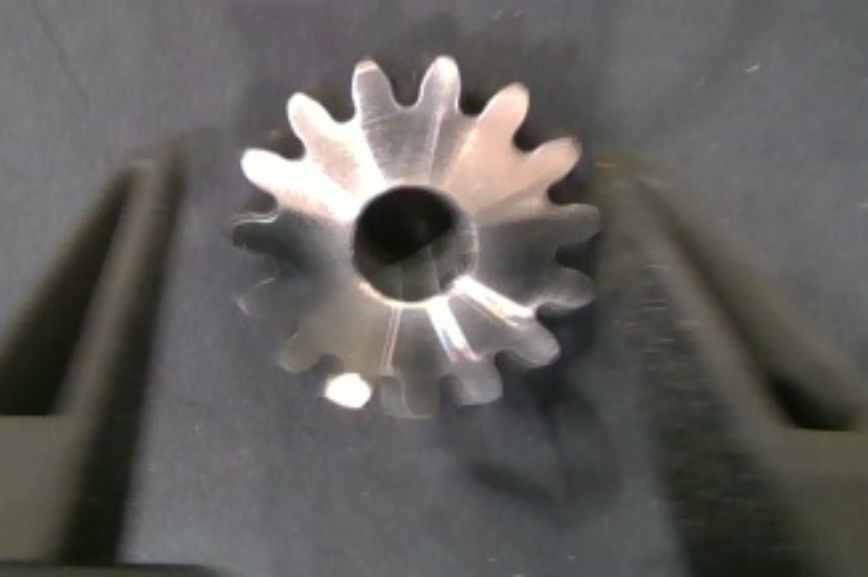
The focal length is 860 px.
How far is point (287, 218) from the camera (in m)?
0.135
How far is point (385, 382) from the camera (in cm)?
13.6
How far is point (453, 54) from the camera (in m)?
0.141
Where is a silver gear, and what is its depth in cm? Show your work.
Pixel: (437, 271)
Edges: (234, 236), (591, 236)
Size in pixels = 591 - 234 = 357 px
Physical size ≈ 5.6 cm
Depth = focal length × physical size / size in pixels = 860 × 5.6 / 357 = 13.5 cm
